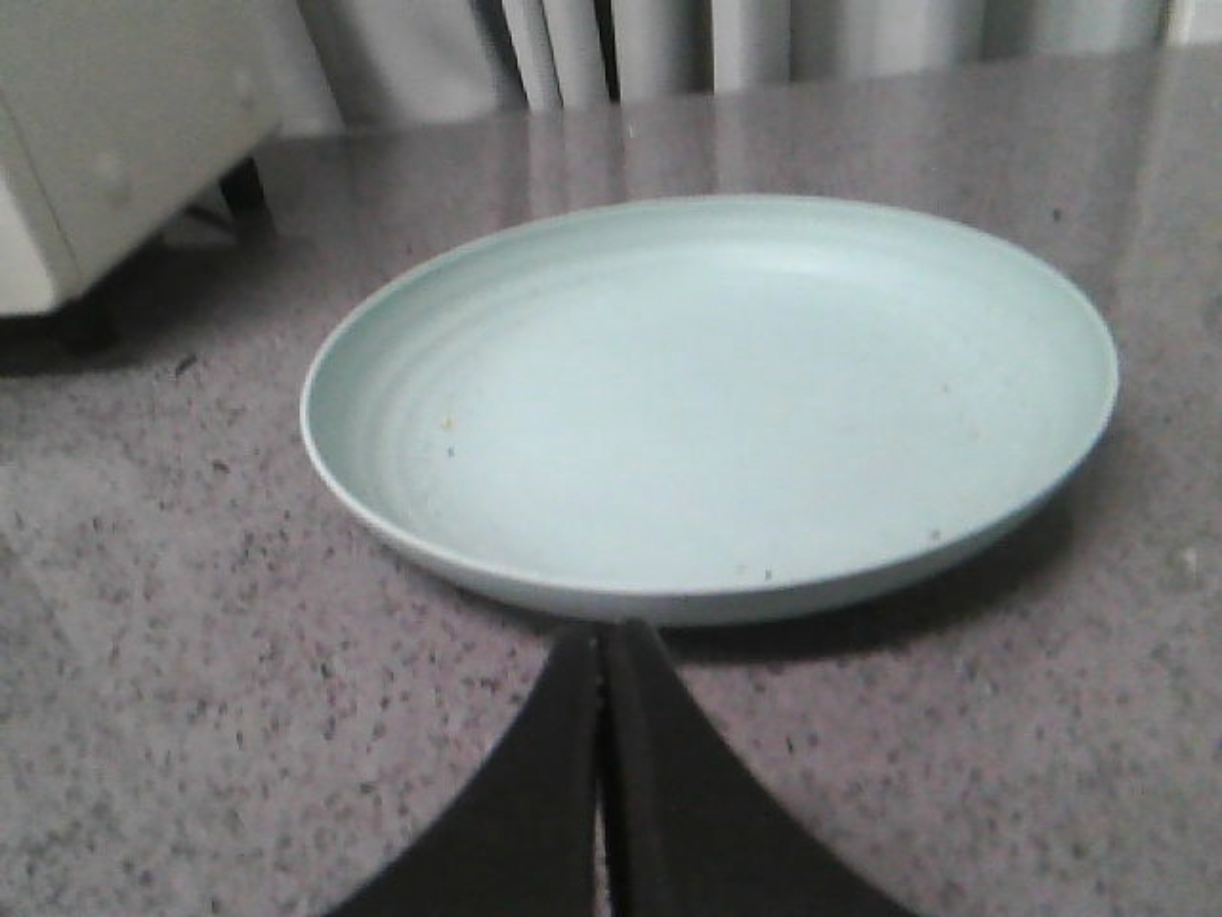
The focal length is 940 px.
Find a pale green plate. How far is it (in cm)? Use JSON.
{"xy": [707, 409], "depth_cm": 25.9}
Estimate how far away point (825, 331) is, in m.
0.289
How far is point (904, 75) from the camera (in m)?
0.562
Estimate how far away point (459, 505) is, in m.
0.232
